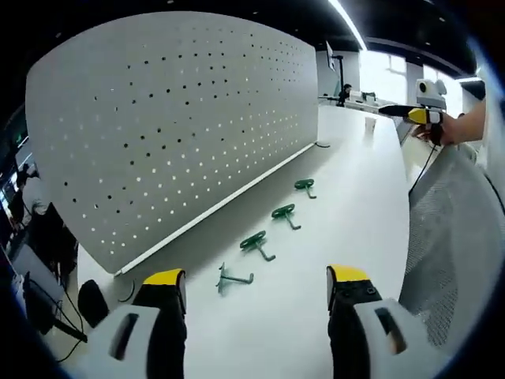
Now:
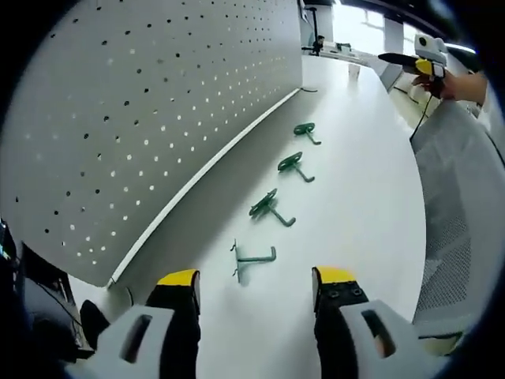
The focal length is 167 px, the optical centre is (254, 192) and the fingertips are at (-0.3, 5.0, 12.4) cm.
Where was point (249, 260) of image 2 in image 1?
[230, 278]
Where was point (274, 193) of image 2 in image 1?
[264, 234]
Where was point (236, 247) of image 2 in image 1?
[223, 268]
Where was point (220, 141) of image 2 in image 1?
[231, 188]
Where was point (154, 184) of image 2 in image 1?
[174, 210]
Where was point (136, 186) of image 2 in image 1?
[160, 208]
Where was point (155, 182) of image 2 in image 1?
[175, 209]
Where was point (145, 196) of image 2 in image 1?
[166, 217]
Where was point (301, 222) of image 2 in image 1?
[280, 259]
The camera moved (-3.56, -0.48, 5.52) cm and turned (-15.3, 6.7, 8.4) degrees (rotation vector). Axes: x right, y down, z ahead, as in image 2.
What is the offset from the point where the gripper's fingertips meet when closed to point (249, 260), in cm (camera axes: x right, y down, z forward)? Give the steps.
Same point in image 1: (230, 278)
Lens distortion: too large to triangulate
Depth ≈ 16.0 cm
Right of the camera ≈ -0.6 cm
Down from the camera ≈ 6.8 cm
Offset = (right, down, depth) - fingertips = (-0.6, 6.8, 16.0) - (-0.3, 5.0, 12.4) = (-0.3, 1.8, 3.6) cm
Would closing now pinch that exact spot? no
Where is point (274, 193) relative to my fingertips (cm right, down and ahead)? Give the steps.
Same point in image 1: (264, 234)
Lens distortion: small
With the camera's turn undone = (264, 234) rotated by (15.3, -6.7, -8.4) degrees = (247, 188)
Disparity in x = 247 - 274 = -27 px
Pixels from centre = 247 - 254 = -7 px
Depth = (focal length × move right - pixels from centre × move ahead) / disparity = (167 × (-3.56) - (-7) × 5.52) / (-27) = (-594.52 - (-38.64)) / (-27) = -555.88 / (-27) = 20.6 cm
Right of the camera = (x - centre x) × depth / focal length = (274 - 254) × 20.6 / 167 = 2.5 cm
Down from the camera = (y - centre y) × depth / focal length = (193 - 192) × 20.6 / 167 = 0.1 cm
Offset = (right, down, depth) - fingertips = (2.5, 0.1, 20.6) - (-0.3, 5.0, 12.4) = (2.8, -4.9, 8.2) cm
Would closing now pinch that exact spot? no
